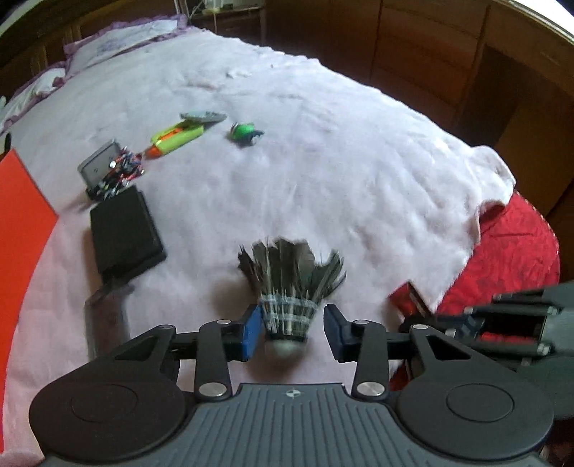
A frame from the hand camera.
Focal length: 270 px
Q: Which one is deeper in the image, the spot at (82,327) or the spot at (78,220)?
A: That would be the spot at (78,220).
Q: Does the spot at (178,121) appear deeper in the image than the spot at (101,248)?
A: Yes
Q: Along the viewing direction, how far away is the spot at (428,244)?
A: 22.2 cm from the camera.
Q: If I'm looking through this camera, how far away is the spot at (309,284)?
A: 15.8 cm.
